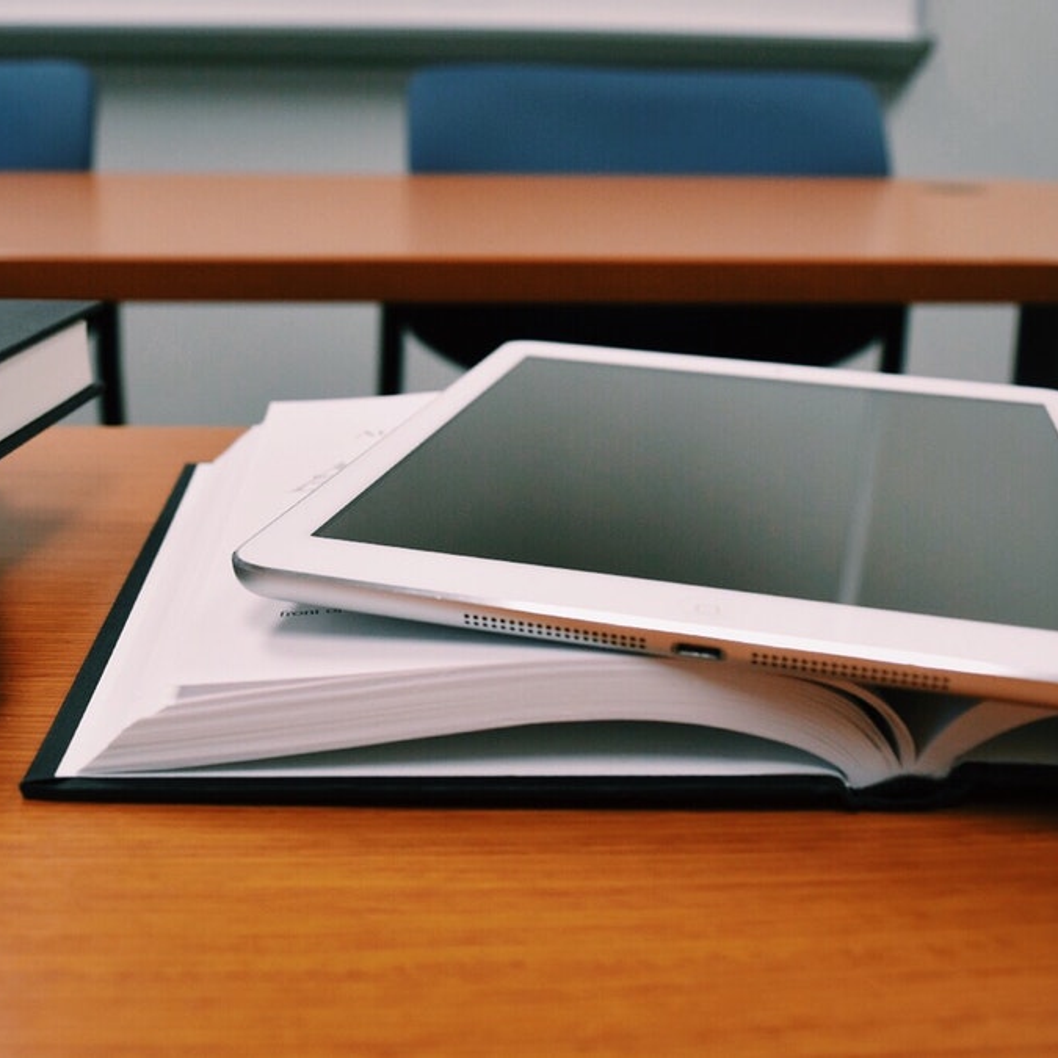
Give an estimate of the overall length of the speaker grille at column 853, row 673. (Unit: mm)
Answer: 33 mm
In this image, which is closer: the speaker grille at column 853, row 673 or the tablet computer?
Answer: the speaker grille
